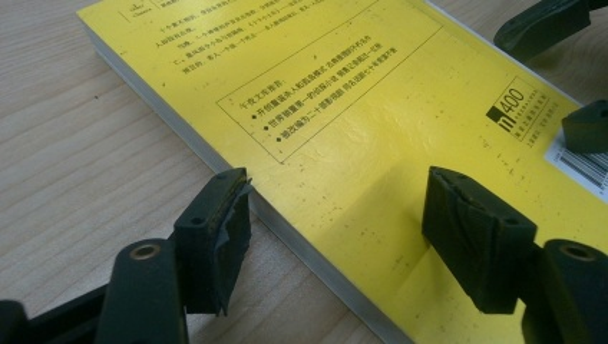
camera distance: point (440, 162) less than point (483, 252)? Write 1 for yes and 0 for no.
0
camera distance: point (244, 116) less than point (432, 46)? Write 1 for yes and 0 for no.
1
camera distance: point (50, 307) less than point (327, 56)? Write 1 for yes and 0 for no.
1
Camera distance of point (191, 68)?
4.7 in, roughly.
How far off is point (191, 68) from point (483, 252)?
Straight line: 4.5 in.
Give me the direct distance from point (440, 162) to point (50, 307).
It comes to 5.2 in.
